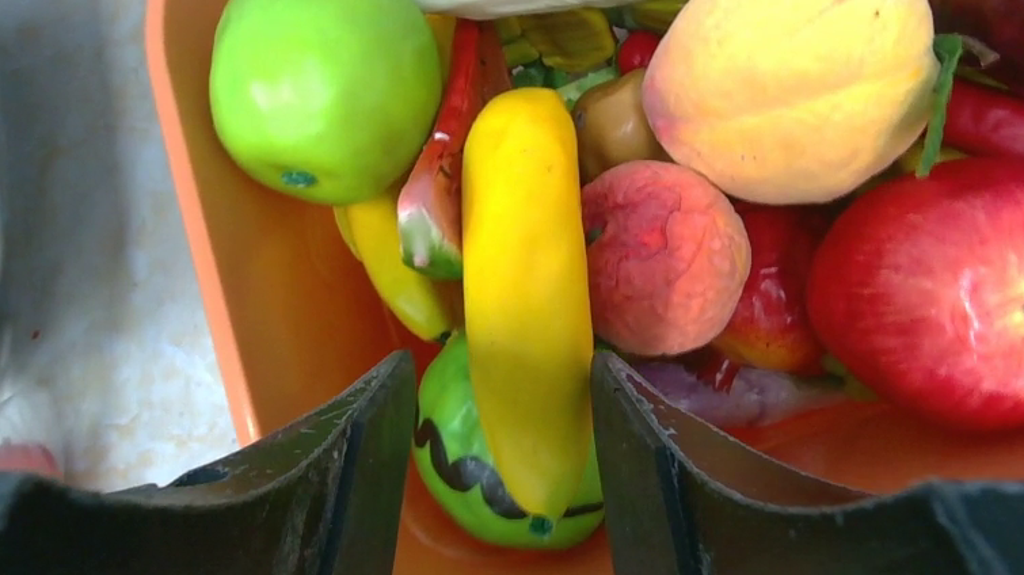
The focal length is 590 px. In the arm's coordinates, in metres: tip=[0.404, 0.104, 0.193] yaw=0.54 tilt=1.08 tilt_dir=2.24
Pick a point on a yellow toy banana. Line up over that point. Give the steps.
Yellow toy banana: pixel (524, 236)
Going straight down, the gripper lands at: (508, 362)
Offset right in the image ≈ 0.005 m
Offset up in the image ≈ 0.034 m
Image right, in the arm's axes = (cos(yaw), sin(yaw)) = (cos(0.54), sin(0.54)) = (0.858, 0.514)
Image up, in the arm's axes = (-sin(yaw), cos(yaw)) = (-0.514, 0.858)
Move = offset right × image right + offset up × image up = 0.005 × (0.858, 0.514) + 0.034 × (-0.514, 0.858) = (-0.013, 0.032) m
Goal = tip + move = (0.404, 0.104) + (-0.013, 0.032) = (0.391, 0.136) m
Length of the move = √((-0.013)² + 0.032²) = 0.035 m
Lined up to begin with (within 0.02 m)? 0.035 ≥ 0.02, so no
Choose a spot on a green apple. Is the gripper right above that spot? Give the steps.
Green apple: pixel (324, 58)
Going straight down, the gripper lands at: (508, 362)
Offset right in the image ≈ -0.056 m
Offset up in the image ≈ 0.092 m
Image right, in the arm's axes = (cos(yaw), sin(yaw)) = (cos(0.54), sin(0.54)) = (0.858, 0.514)
Image up, in the arm's axes = (-sin(yaw), cos(yaw)) = (-0.514, 0.858)
Move = offset right × image right + offset up × image up = -0.056 × (0.858, 0.514) + 0.092 × (-0.514, 0.858) = (-0.095, 0.050) m
Goal = tip + move = (0.404, 0.104) + (-0.095, 0.050) = (0.309, 0.154) m
Length of the move = √((-0.095)² + 0.050²) = 0.107 m
Lined up (within 0.02 m)? 0.107 ≥ 0.02, so no
